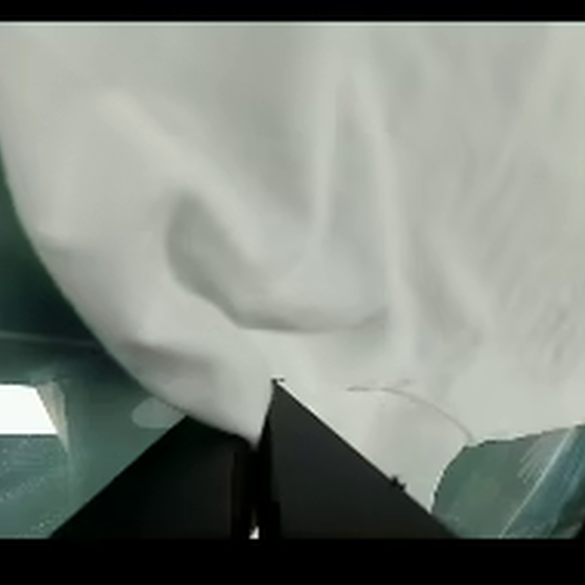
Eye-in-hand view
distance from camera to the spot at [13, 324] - 13.8 centimeters
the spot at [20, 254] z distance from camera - 13.1 centimeters
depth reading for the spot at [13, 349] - 14.1 centimeters
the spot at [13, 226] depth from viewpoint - 12.8 centimeters
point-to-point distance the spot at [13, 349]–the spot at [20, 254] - 2.1 centimeters
